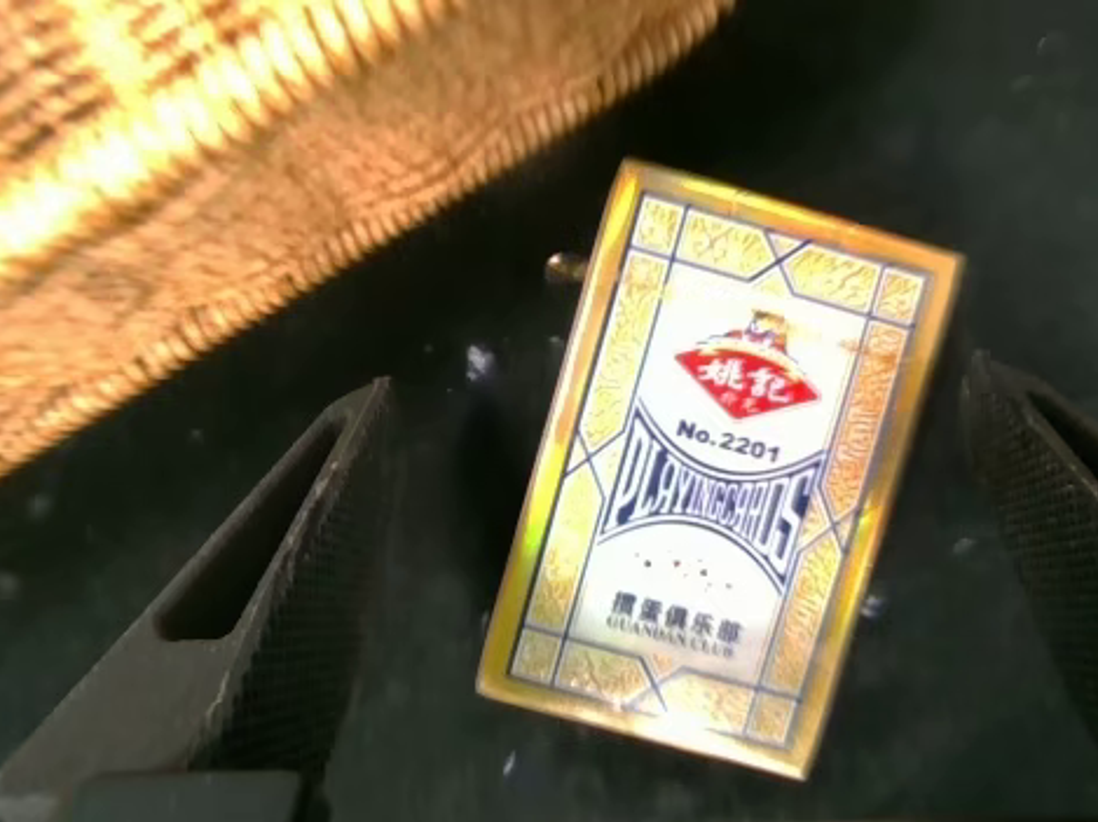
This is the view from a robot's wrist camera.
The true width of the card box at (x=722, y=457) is 6 cm.
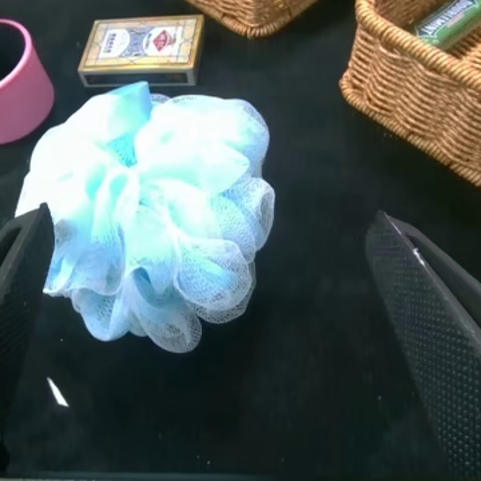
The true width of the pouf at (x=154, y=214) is 12 cm.
